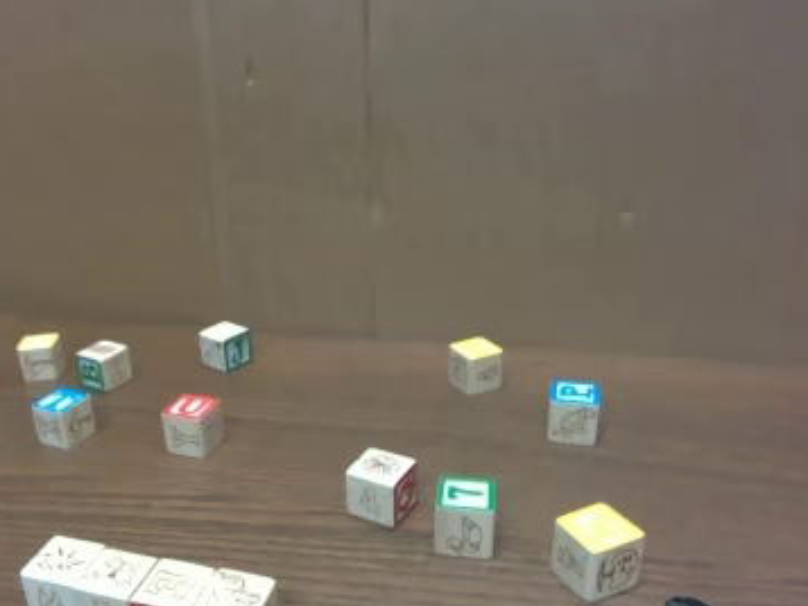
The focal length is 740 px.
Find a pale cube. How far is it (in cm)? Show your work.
Location: (598, 555)
Edges: (552, 566), (645, 535)
Size in the image = √((645 − 552)² + (566 − 535)²) = 98 px
Real size ≈ 4.5 cm
Distance = focal length × real size ÷ size in the image = 740 × 4.5 ÷ 98 = 34.0 cm
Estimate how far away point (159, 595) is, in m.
0.329
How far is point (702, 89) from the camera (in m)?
0.491
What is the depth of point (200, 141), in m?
0.631
